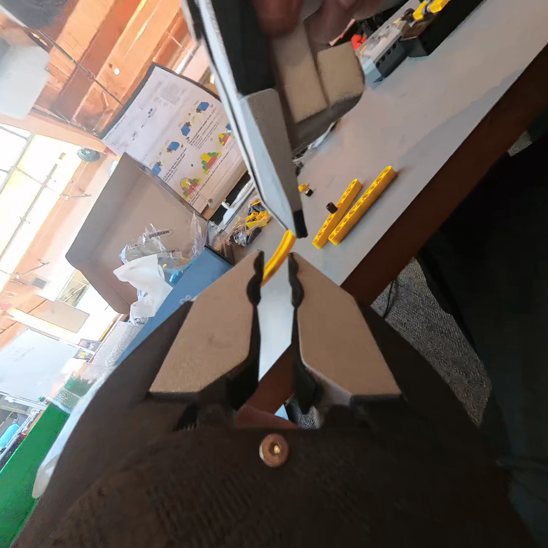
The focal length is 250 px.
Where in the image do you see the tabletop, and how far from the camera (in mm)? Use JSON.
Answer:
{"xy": [413, 116], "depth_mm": 223}

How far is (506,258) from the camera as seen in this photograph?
6.70 inches

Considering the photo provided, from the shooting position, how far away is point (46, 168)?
4.79 m

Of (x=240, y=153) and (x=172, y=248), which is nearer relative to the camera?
(x=172, y=248)

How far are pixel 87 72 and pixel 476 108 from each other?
5.73 m

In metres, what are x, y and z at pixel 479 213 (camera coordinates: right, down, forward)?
(0.169, -0.049, 0.202)

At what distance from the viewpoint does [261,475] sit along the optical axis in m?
0.05

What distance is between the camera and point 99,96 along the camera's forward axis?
4.88 meters

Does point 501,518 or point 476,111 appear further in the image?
point 476,111

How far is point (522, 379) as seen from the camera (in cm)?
13.9

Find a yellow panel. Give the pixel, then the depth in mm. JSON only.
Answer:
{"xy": [277, 257], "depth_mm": 147}

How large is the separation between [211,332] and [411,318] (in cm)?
94.5

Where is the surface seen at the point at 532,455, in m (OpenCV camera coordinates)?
(0.130, 0.092, 0.121)

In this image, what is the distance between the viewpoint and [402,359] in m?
0.07

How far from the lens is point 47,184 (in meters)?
5.05

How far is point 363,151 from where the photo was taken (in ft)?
0.88

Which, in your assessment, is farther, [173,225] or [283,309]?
[173,225]

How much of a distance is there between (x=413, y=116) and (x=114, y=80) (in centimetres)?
689.7

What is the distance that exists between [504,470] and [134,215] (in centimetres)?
74.8
